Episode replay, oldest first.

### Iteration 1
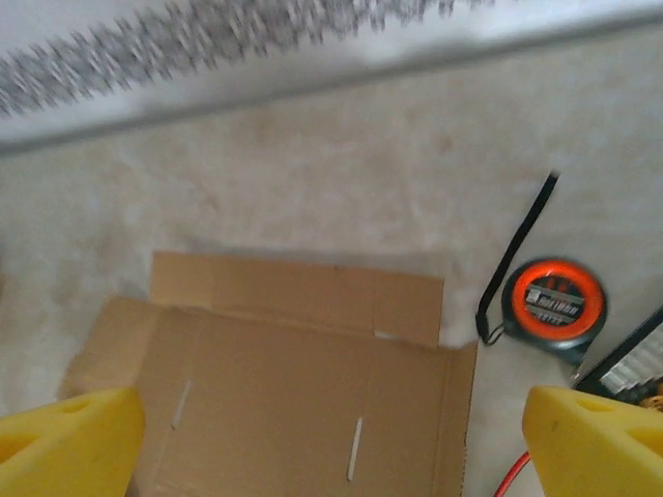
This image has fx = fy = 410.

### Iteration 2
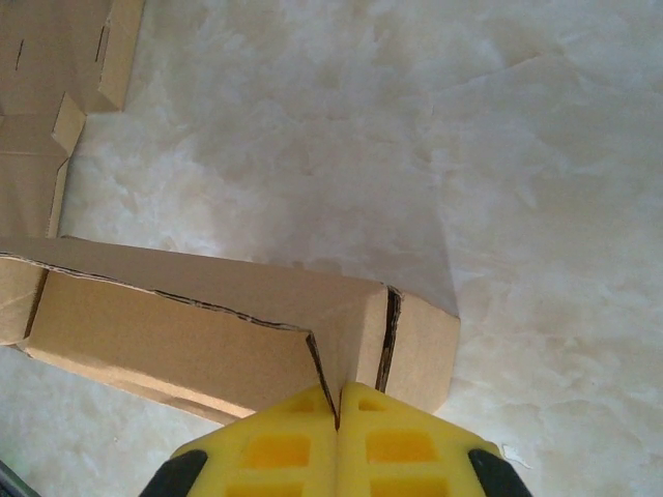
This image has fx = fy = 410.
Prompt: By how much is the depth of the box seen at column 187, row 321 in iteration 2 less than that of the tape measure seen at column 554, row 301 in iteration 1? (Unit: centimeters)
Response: 8.6 cm

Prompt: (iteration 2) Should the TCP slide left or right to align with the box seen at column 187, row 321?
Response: left

